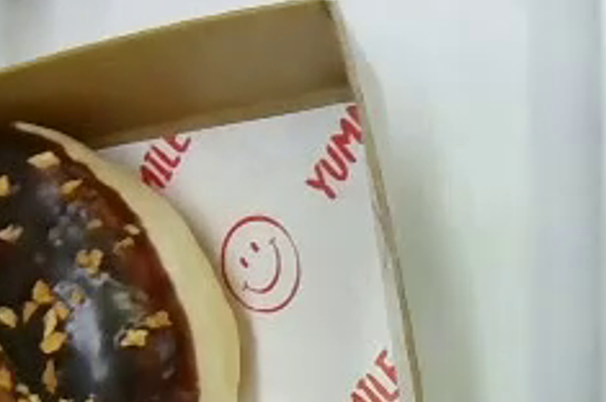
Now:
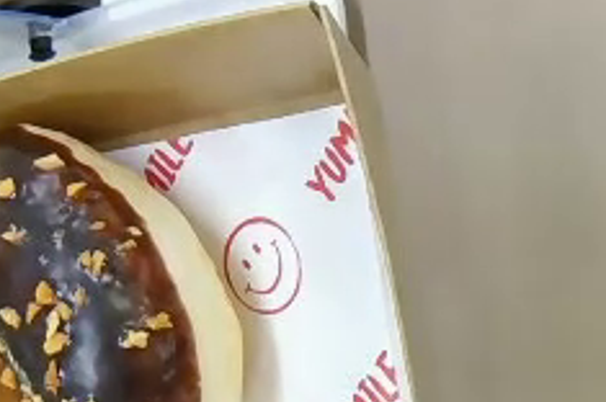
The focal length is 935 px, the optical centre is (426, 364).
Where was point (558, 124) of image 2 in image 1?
out of view
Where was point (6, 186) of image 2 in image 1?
moved
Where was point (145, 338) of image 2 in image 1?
moved
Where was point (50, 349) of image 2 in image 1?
moved
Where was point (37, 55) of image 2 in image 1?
out of view
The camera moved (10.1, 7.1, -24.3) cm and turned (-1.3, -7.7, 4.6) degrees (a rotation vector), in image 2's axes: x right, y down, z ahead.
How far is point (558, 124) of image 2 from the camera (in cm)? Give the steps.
Same point in image 1: out of view, so can't triangulate
Depth ~ 39.3 cm
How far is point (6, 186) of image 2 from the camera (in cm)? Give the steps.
Same point in image 1: it moved, so can't triangulate
Depth ~ 15.6 cm
